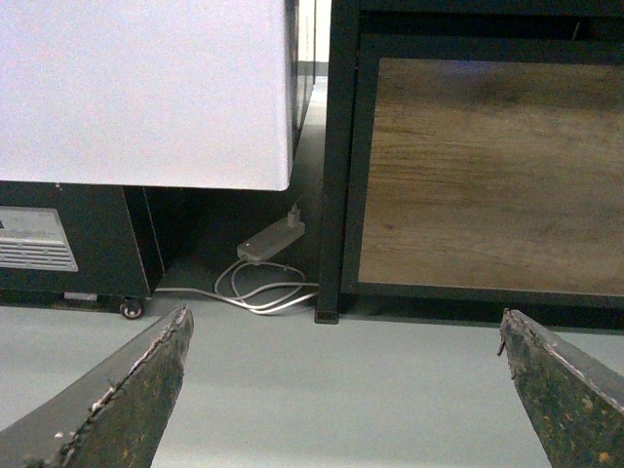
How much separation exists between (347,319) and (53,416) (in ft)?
2.747

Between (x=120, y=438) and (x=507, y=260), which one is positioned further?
(x=507, y=260)

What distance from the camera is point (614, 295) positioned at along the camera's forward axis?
2.558 feet

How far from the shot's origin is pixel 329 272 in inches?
31.61

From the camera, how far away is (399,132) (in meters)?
0.634

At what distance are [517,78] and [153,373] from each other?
0.657m

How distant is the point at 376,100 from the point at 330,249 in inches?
11.60

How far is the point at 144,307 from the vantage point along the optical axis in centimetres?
90.0

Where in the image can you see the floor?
(292, 390)

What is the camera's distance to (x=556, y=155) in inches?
24.85

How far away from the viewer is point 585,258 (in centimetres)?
73.6

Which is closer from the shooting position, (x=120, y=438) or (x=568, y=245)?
(x=120, y=438)

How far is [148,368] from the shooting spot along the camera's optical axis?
0.078m

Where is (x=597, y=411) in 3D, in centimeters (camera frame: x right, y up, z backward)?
(5.2, -3.2, -7.0)

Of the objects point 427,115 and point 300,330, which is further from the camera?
point 300,330

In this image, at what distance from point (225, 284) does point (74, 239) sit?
0.338 m

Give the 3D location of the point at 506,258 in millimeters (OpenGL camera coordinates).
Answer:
(377, -39, -747)

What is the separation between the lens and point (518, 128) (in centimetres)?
61.3
